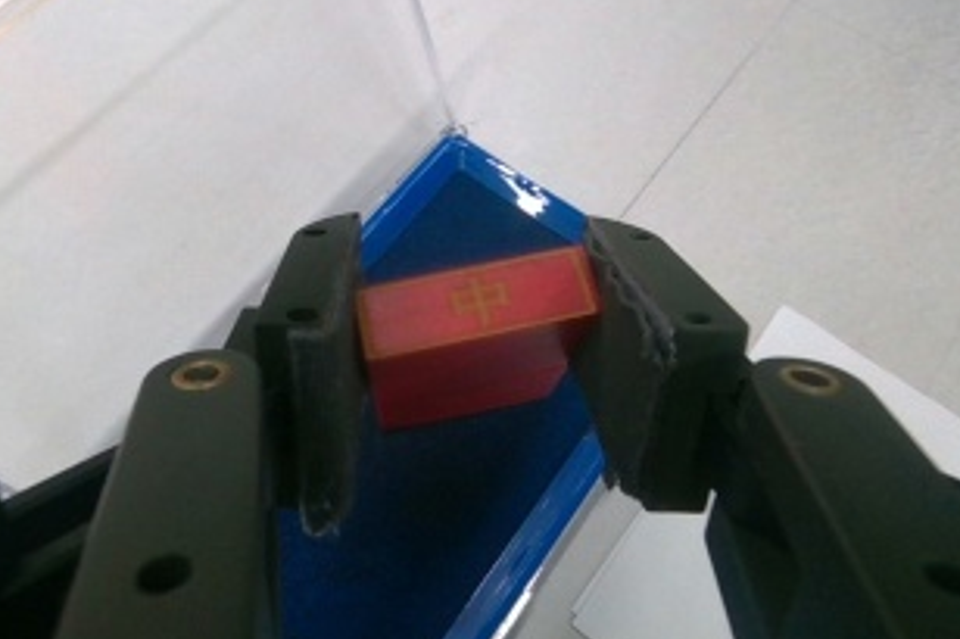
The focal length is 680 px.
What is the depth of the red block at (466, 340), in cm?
10.2
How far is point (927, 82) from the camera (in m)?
0.22
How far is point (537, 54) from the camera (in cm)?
21.8
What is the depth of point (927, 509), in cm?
5.9
